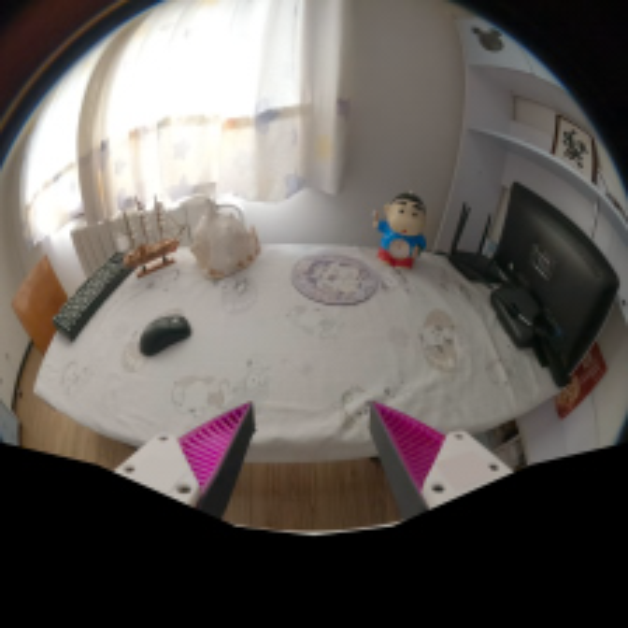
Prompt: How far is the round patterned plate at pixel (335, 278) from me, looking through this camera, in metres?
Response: 0.630

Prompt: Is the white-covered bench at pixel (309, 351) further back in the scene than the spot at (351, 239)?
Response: no

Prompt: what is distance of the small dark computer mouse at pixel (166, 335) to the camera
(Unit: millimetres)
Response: 426

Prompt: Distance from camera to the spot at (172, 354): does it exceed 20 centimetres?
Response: yes

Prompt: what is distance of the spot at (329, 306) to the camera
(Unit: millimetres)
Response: 555

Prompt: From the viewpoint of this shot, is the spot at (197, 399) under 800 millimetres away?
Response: yes

